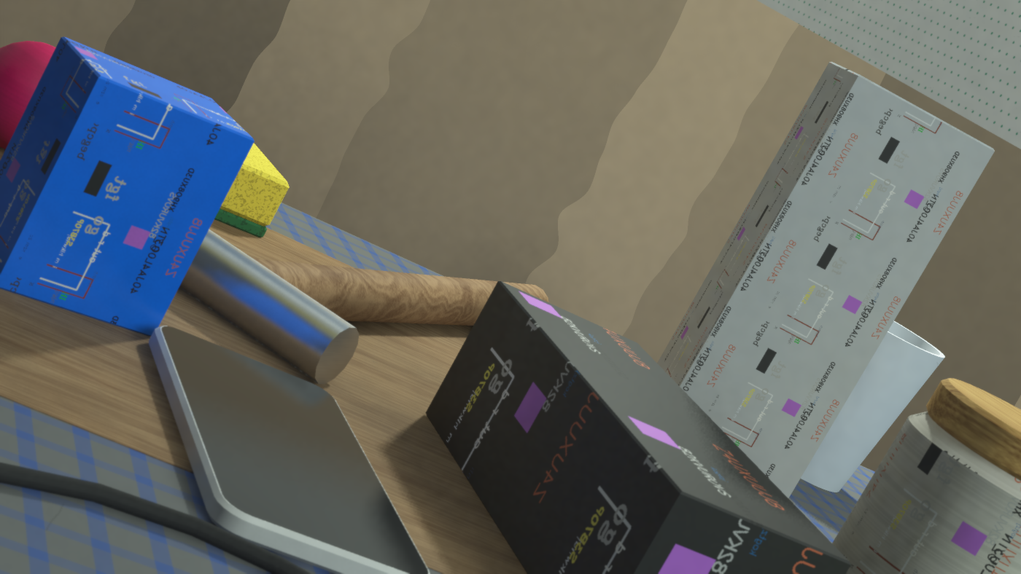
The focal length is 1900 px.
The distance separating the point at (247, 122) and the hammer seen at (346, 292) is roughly 464mm.
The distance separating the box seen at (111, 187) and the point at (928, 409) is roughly 310mm.
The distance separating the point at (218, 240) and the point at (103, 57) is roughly 117mm.
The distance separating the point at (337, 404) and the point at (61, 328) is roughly 111mm.
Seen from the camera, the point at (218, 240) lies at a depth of 781mm.
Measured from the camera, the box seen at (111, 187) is 671mm away.
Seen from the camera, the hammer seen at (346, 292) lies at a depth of 844mm.
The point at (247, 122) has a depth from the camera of 1282mm.
